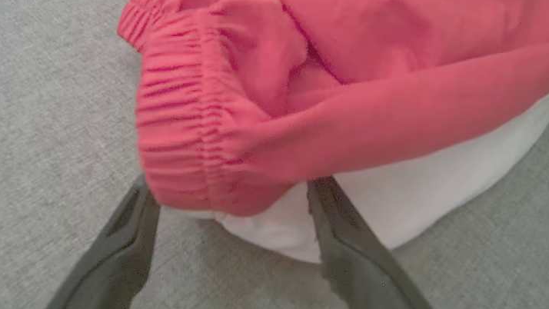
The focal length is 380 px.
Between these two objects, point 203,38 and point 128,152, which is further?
point 128,152

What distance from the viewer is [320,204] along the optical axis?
9.2 centimetres

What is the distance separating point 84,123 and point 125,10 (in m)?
0.048

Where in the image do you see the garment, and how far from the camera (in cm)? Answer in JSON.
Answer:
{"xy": [378, 11], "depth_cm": 13.0}

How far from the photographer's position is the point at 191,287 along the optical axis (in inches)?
4.30

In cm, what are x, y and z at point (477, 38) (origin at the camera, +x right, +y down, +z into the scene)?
(7.6, -4.4, 14.7)

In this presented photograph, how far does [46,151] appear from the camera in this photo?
12.5cm

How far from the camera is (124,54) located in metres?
0.160

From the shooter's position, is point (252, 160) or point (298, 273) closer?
point (252, 160)

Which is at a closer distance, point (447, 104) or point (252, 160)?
point (252, 160)

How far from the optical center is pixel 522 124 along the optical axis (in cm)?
16.2

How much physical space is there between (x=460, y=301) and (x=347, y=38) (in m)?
0.094

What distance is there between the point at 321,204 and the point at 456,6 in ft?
0.347

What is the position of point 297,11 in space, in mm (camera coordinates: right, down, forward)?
(8, -48, 127)

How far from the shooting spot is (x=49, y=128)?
131mm

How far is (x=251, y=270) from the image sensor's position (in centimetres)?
11.6

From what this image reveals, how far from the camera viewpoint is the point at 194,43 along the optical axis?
87 mm

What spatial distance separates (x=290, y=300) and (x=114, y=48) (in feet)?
0.421
